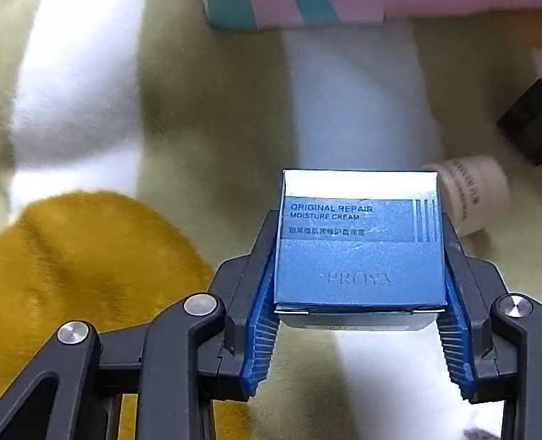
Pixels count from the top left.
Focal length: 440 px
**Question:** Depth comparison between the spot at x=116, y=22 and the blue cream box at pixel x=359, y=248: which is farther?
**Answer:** The spot at x=116, y=22.

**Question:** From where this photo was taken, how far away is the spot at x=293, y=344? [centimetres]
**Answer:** About 16.3 cm.

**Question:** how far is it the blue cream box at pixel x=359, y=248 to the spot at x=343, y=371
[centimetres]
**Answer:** About 8.3 cm.

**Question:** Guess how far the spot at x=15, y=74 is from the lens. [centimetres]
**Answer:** About 19.1 cm.

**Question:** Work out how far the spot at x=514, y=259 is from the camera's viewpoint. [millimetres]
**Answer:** About 175 mm.

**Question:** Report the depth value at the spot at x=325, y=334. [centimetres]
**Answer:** About 16.5 cm.

